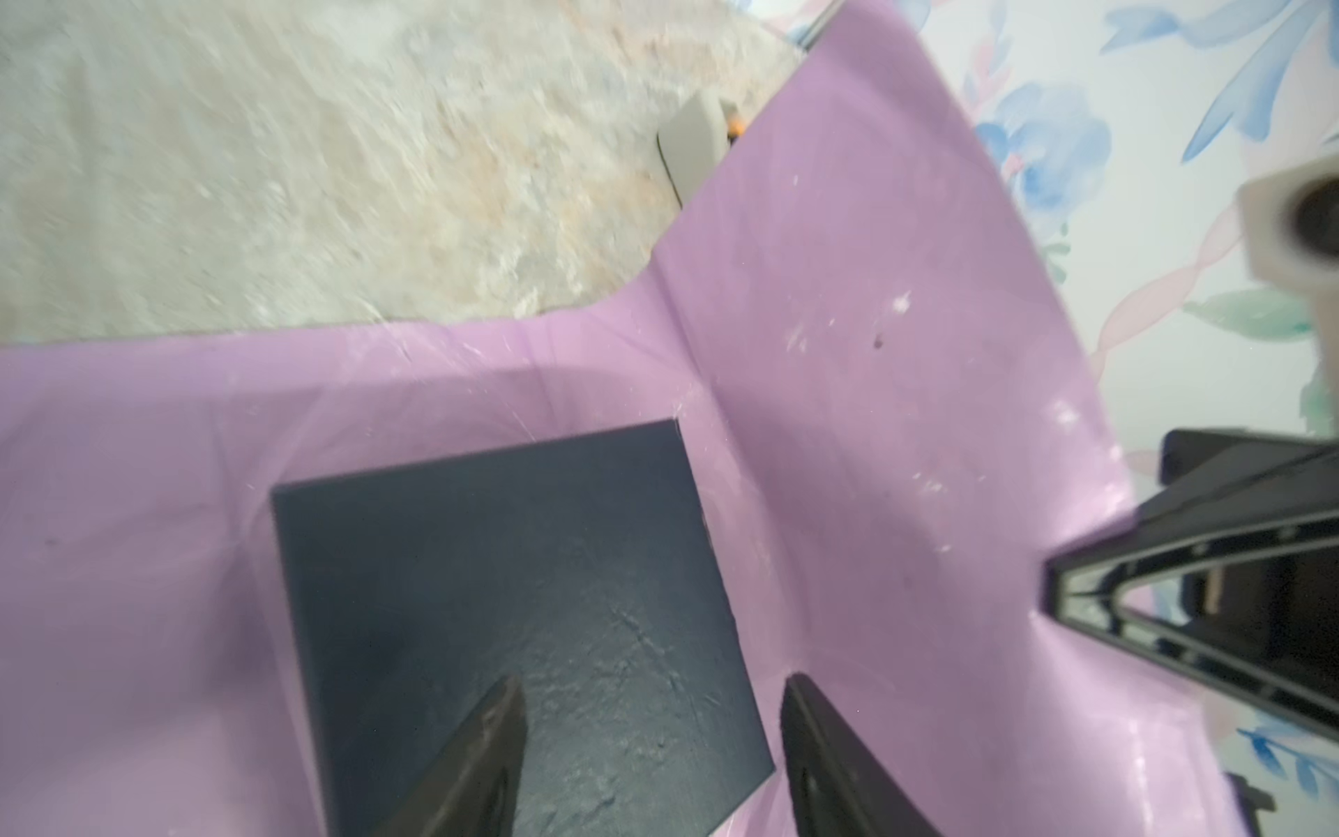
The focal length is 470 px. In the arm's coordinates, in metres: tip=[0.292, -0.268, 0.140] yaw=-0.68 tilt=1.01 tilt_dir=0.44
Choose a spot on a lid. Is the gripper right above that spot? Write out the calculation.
Lid: pixel (508, 593)
Spot straight below the gripper: (546, 683)
Error right in the image: about -0.014 m
Error up in the image: about 0.022 m
Image right, in the arm's axes = (cos(yaw), sin(yaw)) = (cos(-0.68), sin(-0.68)) = (0.778, -0.629)
Image up, in the arm's axes = (-sin(yaw), cos(yaw)) = (0.629, 0.778)
Move = error right * image right + error up * image up = -0.014 * (0.778, -0.629) + 0.022 * (0.629, 0.778) = (0.003, 0.026) m
New position = tip + move = (0.292, -0.268) + (0.003, 0.026) = (0.295, -0.242) m
Distance to move = sqrt(0.003^2 + 0.026^2) = 0.026 m
Lined up (within 0.02 m)? 0.026 >= 0.02, so no
